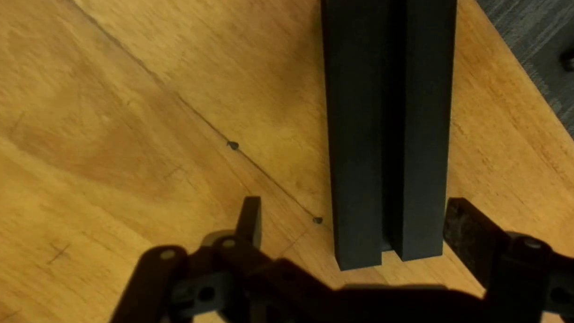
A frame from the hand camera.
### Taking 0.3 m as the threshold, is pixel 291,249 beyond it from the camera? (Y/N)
N

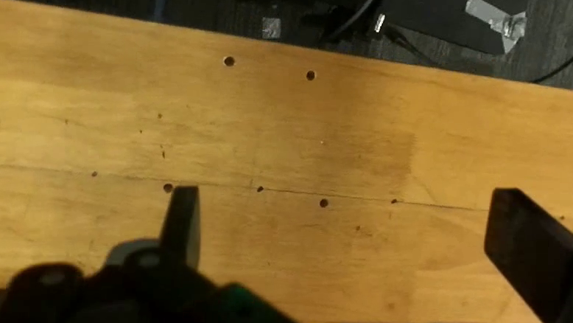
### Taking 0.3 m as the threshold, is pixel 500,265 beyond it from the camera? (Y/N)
N

